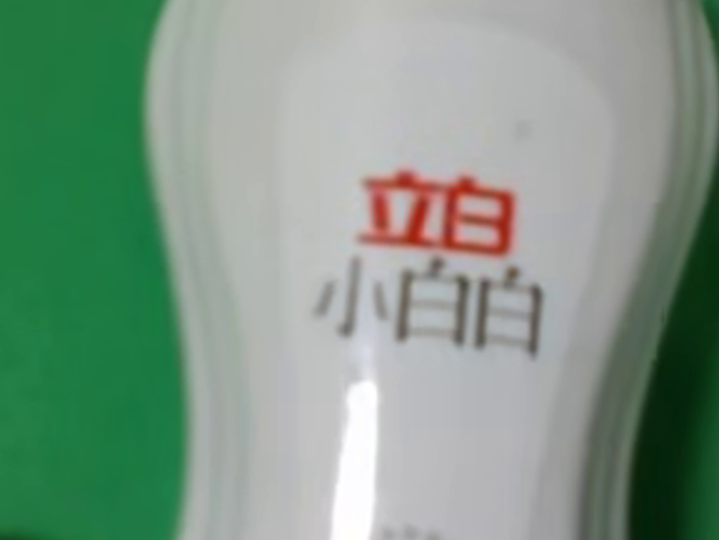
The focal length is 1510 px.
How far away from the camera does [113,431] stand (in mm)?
138

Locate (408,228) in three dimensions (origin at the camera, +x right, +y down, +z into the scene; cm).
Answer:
(0.3, -0.3, 10.2)

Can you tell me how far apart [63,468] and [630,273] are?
0.190 ft

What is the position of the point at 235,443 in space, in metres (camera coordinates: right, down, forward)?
(-0.009, 0.012, 0.105)

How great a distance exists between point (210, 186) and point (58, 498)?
41 mm

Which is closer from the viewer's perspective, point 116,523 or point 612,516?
point 612,516

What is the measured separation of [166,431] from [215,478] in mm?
32

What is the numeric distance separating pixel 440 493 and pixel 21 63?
0.228 feet

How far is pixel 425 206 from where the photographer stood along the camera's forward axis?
10.3 cm

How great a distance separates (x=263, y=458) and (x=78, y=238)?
0.153 feet

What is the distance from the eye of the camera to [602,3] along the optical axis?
4.25 inches

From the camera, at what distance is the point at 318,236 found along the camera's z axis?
104 millimetres

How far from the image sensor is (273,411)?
10.3 cm

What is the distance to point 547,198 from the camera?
4.09 inches

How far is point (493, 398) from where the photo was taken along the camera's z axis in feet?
0.331

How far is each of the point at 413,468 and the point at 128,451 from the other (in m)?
0.045

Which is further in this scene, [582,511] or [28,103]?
[28,103]

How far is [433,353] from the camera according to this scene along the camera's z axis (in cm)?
10.1

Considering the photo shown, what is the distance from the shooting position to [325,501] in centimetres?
10.0

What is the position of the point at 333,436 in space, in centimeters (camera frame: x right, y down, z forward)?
(-0.2, 1.1, 10.1)
